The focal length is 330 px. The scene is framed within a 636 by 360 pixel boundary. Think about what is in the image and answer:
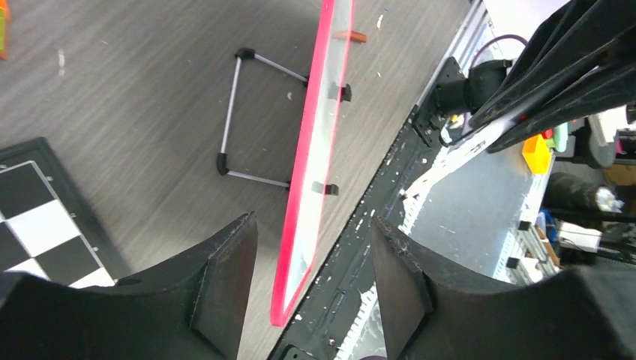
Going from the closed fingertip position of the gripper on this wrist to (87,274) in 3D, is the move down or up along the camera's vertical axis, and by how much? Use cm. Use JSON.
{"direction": "down", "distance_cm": 6.4}

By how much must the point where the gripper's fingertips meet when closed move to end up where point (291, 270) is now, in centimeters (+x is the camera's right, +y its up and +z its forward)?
(-1.1, -2.8, 2.1)

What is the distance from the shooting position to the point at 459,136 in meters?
0.668

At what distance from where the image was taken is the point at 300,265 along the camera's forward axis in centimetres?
20.6

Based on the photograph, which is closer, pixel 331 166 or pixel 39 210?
pixel 39 210

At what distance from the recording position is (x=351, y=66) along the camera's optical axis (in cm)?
50.1

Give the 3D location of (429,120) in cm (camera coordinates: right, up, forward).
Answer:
(20.9, 11.6, 60.5)

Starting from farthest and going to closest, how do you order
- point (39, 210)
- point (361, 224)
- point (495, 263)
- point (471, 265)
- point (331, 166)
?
point (495, 263), point (471, 265), point (361, 224), point (331, 166), point (39, 210)

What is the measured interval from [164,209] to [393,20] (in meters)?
0.480

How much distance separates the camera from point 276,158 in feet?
1.382

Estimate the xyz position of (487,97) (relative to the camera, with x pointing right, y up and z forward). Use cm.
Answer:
(27.7, 13.8, 52.7)

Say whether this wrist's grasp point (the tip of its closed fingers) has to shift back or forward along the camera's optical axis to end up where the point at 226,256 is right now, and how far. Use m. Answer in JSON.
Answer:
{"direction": "back", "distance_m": 0.052}

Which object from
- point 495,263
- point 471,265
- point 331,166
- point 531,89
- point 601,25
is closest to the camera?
point 601,25

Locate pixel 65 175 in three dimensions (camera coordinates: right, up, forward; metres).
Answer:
(-0.218, 0.005, 0.277)

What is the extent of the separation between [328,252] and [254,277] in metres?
0.120

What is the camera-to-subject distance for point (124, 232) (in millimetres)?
319

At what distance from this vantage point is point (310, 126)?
16.6 centimetres

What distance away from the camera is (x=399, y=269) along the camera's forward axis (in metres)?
0.093

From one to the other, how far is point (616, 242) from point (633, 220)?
39.9 cm

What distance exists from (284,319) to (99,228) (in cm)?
21.7

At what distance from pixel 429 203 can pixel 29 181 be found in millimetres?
575

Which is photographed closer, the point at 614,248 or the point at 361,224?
the point at 361,224

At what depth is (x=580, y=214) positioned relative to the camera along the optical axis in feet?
9.272

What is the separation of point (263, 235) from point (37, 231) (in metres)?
0.220

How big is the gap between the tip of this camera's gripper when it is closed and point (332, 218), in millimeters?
333

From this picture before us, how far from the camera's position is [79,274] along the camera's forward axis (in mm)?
281

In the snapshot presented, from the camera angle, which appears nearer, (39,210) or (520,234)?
(39,210)
